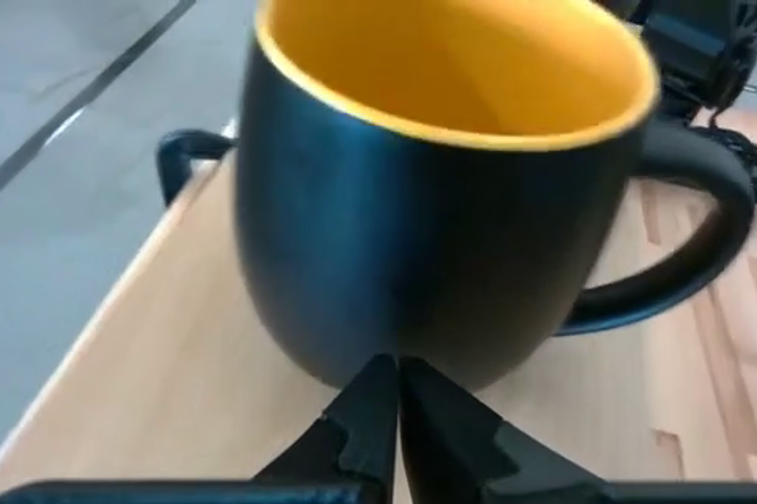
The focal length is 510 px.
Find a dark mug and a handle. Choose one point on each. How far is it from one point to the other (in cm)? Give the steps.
Dark mug: pixel (418, 91), depth: about 14.5 cm
Handle: pixel (687, 159), depth: about 11.5 cm
Offset in the image plane: about 6.3 cm
Depth offset = 14.5 - 11.5 = 3.0 cm
Straight-line distance = sqrt(offset in the image plane^2 + depth offset^2) = sqrt(6.3^2 + 3.0^2) = 7.0 cm
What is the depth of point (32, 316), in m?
1.32
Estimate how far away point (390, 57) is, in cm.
13.9
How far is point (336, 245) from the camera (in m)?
0.10
